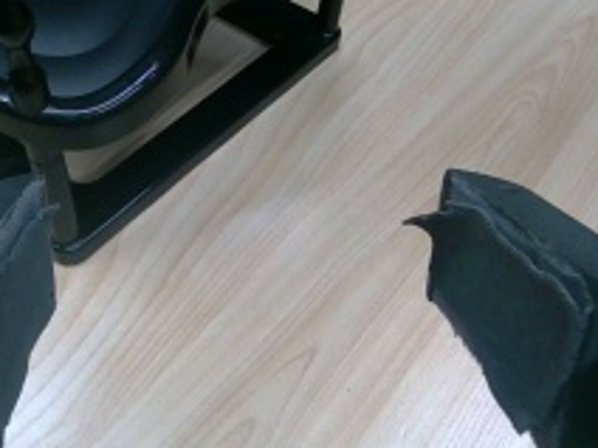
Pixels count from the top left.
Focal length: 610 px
Query: How far off is the surface at [593, 356] from whoever took this picture (millimetres)? Tell me briefly.
Result: Approximately 78 millimeters.
Query: How far is the surface at [289, 100] from where the picture was taken (millimetres)? Tell me briefly.
Result: Close to 419 millimeters.
Query: Is the surface at [320, 226] in front of the surface at [88, 297], as seen from the camera?
Result: No.
Query: does the surface at [139, 80] sit further than 500 millimeters away from the lens
Result: No.
Query: Camera distance of the surface at [167, 432] (millimetres)? Answer in a sentence.
Result: I'd say 276 millimeters.
Query: At what distance from the camera does the surface at [492, 446] appear (millimetres)? Tell me briefly.
Result: Roughly 299 millimeters.
Query: What is the Euclidean distance between the surface at [492, 446] and the surface at [139, 80] (millimetres)? Tell me briefly.
Result: Close to 232 millimeters.
